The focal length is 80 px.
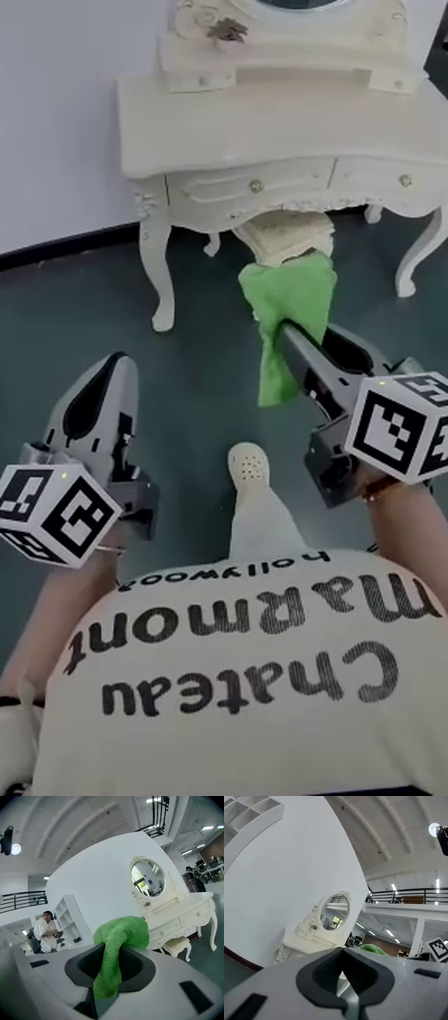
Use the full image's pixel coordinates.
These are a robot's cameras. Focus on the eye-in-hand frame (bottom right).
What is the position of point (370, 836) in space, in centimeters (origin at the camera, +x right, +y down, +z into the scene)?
(198.7, -435.8, 367.9)

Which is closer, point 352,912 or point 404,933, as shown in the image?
point 352,912

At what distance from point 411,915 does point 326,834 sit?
11.130 ft

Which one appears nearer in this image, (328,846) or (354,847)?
(328,846)

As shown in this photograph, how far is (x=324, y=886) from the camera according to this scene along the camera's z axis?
1.114 metres

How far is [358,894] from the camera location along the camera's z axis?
1.484m

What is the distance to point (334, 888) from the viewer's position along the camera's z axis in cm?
120.2

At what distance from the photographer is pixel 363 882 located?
1545 millimetres

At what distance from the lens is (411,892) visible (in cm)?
288.9

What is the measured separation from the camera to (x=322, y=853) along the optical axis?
3.482ft

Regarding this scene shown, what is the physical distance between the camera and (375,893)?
4.353 metres

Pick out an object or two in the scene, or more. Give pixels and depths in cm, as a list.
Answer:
- table (302,942): 73.4 cm

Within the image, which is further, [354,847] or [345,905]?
[354,847]

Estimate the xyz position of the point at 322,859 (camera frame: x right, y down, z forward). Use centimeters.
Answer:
(-20.3, -71.7, 106.9)

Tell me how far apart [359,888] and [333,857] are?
0.730 meters

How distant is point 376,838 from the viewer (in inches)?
139.00

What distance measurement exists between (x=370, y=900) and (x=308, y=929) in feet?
13.361

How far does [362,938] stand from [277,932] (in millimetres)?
6679
